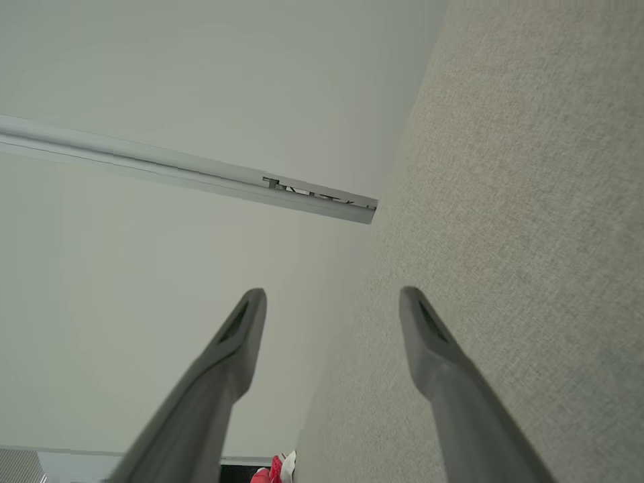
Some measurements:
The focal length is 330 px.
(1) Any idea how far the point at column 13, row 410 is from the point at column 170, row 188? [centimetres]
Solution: 74.9
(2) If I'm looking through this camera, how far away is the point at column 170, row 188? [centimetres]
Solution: 65.6
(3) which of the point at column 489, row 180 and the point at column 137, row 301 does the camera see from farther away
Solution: point at column 137, row 301
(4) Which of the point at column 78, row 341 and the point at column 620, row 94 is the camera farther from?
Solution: point at column 78, row 341
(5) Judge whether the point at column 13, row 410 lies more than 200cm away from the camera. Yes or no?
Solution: No.
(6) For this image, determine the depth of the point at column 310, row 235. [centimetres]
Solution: 75.0
